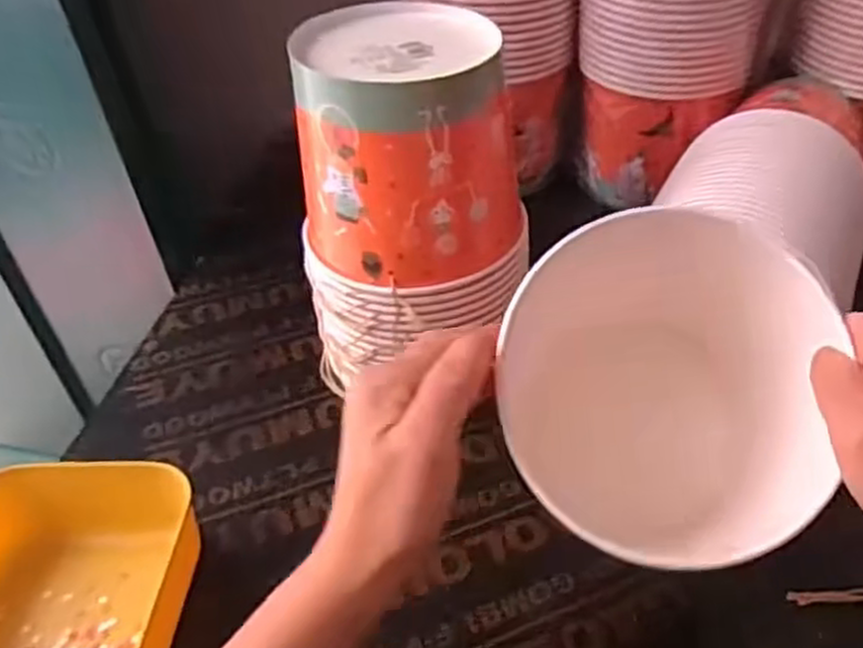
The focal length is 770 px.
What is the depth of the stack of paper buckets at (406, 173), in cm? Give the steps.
Endpoints: (349, 6), (399, 352)
Physical size ≈ 24.0 cm
Apparent size = √((399 - 349)² + (352 - 6)²) = 350 px
Depth = focal length × physical size / apparent size = 770 × 24.0 / 350 = 52.8 cm
